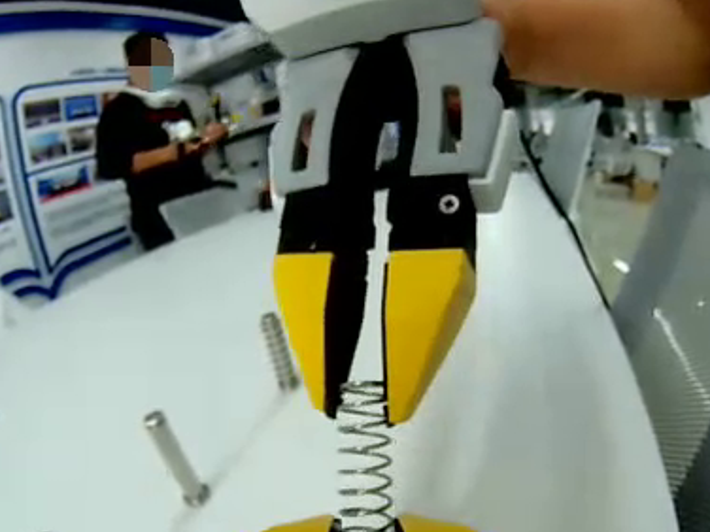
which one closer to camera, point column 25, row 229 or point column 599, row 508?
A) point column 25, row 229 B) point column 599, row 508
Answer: B)
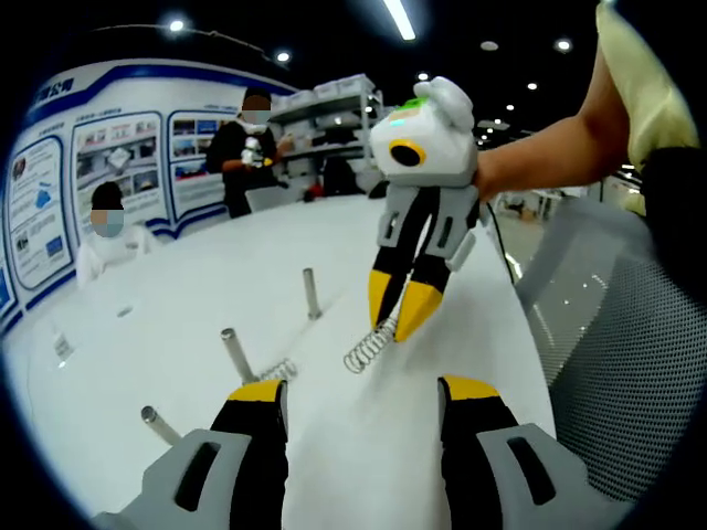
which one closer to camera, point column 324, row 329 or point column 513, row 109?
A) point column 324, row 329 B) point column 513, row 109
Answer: A)
